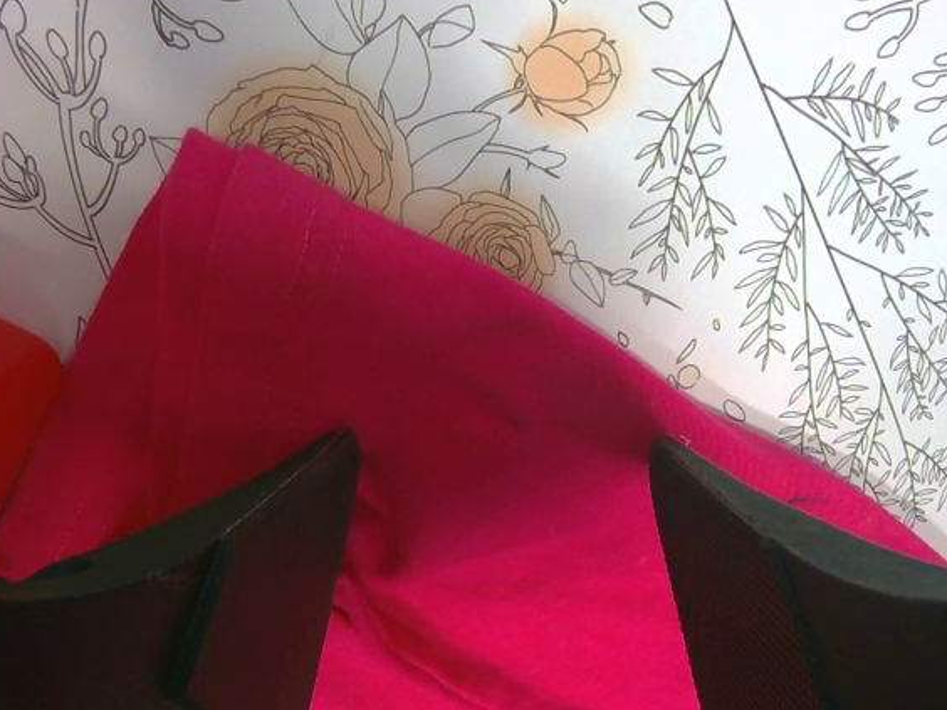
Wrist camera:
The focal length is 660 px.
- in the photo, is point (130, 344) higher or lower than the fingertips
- In the photo, point (130, 344) appears higher than the fingertips.
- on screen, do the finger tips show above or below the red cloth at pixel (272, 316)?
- In the image, the finger tips are below the red cloth at pixel (272, 316).
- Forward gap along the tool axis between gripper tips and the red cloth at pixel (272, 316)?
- 0.6 in along the approach axis.
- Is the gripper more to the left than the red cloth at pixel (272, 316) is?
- no
